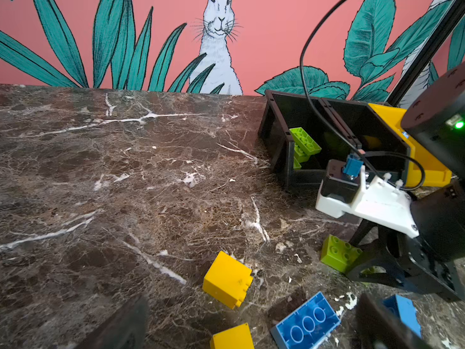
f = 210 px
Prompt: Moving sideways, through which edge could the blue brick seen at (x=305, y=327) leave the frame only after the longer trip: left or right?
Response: Left.

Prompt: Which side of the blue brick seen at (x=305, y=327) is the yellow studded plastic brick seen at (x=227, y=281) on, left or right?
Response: Left.

